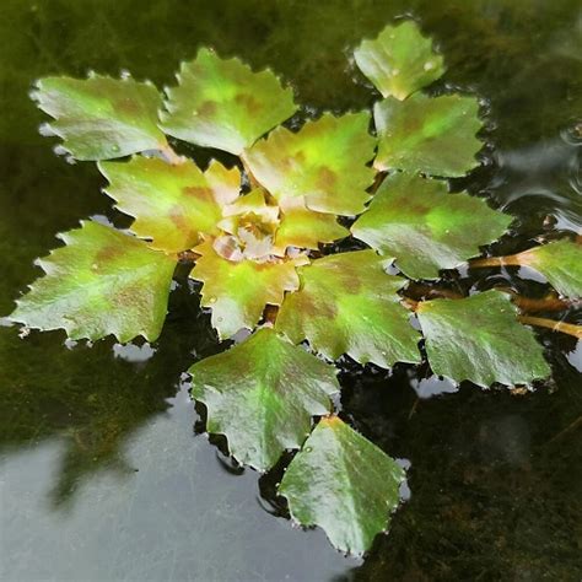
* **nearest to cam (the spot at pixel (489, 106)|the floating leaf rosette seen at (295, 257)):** The floating leaf rosette seen at (295, 257).
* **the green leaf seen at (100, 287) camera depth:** 36 centimeters.
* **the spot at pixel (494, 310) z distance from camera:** 36 centimeters.
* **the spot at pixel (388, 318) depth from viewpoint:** 35 centimeters.
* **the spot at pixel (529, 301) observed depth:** 38 centimeters.
